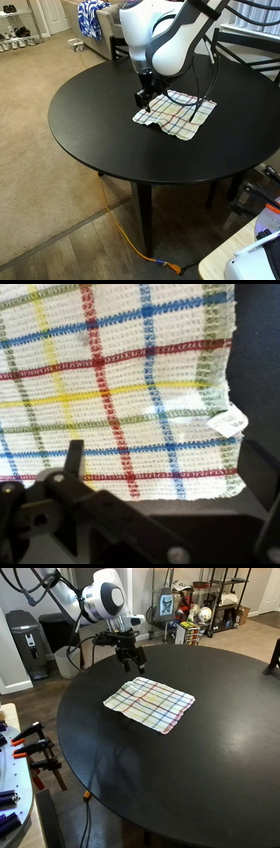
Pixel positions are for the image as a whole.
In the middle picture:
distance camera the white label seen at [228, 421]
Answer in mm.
217
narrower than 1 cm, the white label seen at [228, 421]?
No.
